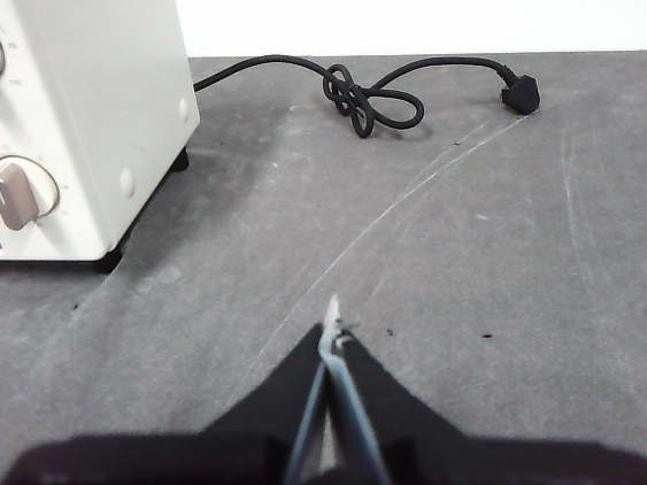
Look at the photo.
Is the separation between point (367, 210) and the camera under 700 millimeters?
Yes
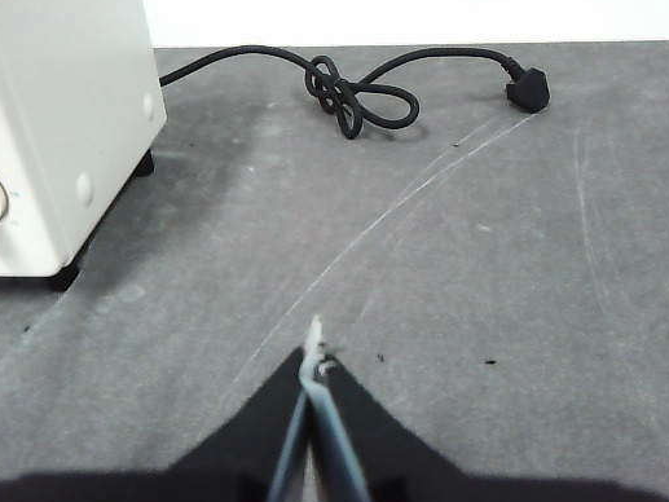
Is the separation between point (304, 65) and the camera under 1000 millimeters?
Yes
